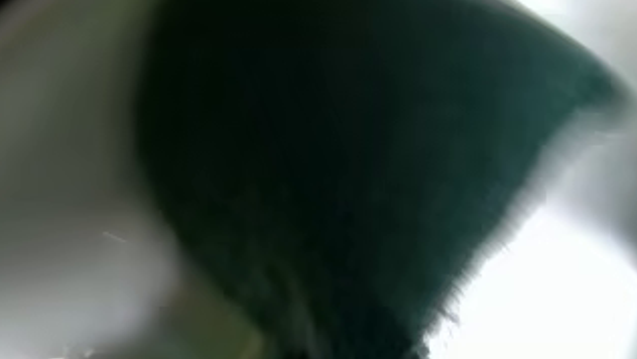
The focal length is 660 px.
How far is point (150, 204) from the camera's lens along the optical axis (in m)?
0.118

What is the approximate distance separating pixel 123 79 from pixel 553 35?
0.093 m

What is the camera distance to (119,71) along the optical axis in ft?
0.368

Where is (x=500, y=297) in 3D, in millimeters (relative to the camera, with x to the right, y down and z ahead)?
(44, 28, 155)

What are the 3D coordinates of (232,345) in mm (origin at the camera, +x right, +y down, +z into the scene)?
(-16, 31, 125)

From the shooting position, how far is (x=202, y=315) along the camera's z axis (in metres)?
0.124

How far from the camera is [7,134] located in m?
0.110

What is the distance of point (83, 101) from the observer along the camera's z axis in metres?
0.112

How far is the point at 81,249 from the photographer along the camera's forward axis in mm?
117

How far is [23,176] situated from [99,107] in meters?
0.017

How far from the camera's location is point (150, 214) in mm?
119

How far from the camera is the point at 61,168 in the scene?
4.48 inches

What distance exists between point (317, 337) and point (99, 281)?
0.162 ft

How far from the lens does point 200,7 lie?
11.3 centimetres

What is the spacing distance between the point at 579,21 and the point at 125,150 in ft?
0.337

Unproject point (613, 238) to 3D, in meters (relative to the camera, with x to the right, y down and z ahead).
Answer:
(0.076, 0.015, 0.165)
